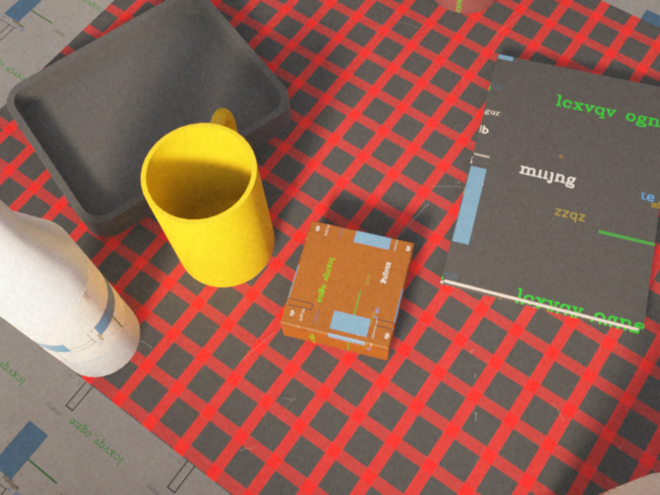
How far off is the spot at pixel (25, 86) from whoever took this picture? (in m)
0.63 m

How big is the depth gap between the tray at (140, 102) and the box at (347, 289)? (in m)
0.11 m

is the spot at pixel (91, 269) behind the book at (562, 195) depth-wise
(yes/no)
no

